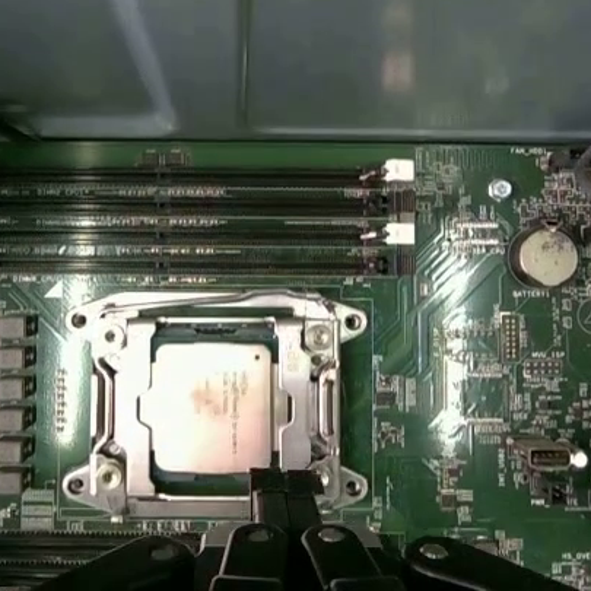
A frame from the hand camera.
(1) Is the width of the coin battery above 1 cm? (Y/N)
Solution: Y
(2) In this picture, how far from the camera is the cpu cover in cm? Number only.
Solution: 19.3
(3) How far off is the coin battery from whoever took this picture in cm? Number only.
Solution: 19.5
